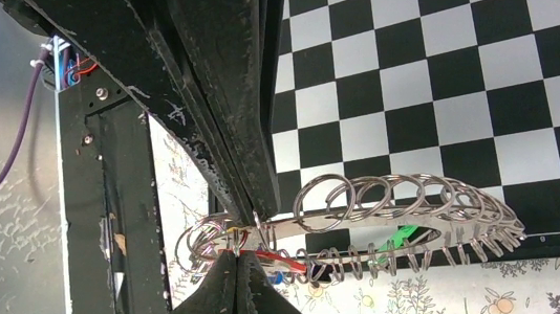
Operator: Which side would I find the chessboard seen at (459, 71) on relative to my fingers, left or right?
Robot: Right, that's it.
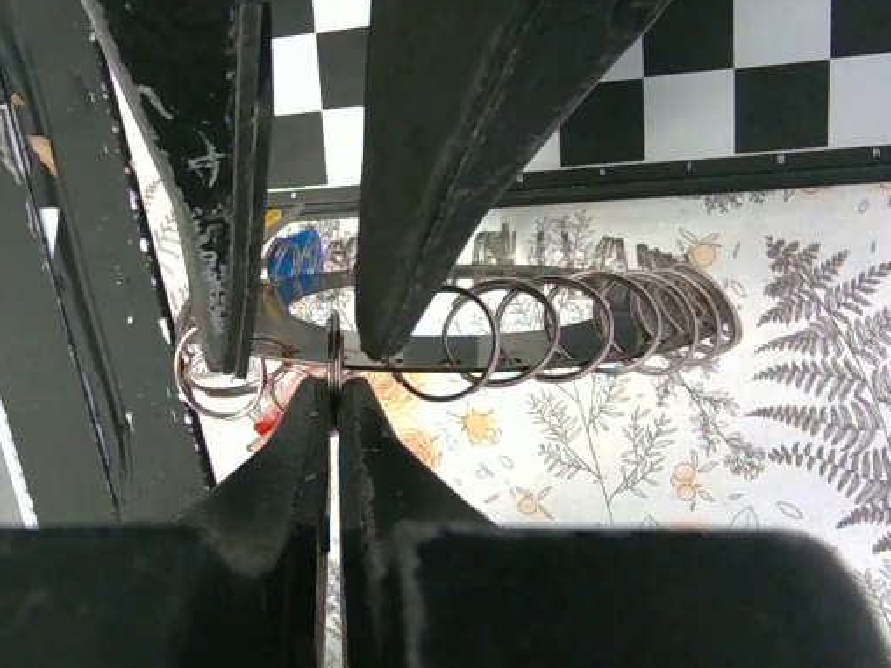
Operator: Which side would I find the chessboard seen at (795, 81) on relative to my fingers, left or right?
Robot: Right, that's it.
